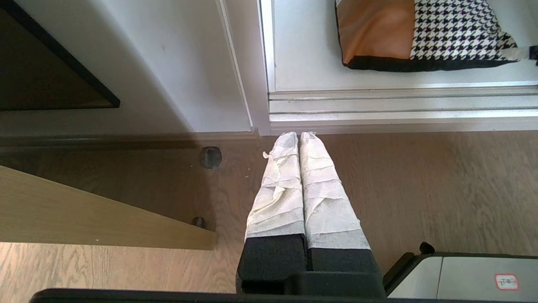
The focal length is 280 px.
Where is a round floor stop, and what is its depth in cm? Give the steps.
Location: (210, 156)
Opposite edges: (200, 157), (222, 157)
Size in the image = 222 - 200 = 22 px
True size ≈ 6.2 cm
Distance from the camera = focal length × true size / size in the image = 280 × 6.2 / 22 = 78.9 cm
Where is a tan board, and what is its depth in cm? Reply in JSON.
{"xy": [84, 215], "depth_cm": 23.6}
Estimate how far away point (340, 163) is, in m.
0.76
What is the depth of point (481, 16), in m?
0.66
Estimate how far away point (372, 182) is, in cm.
74.1
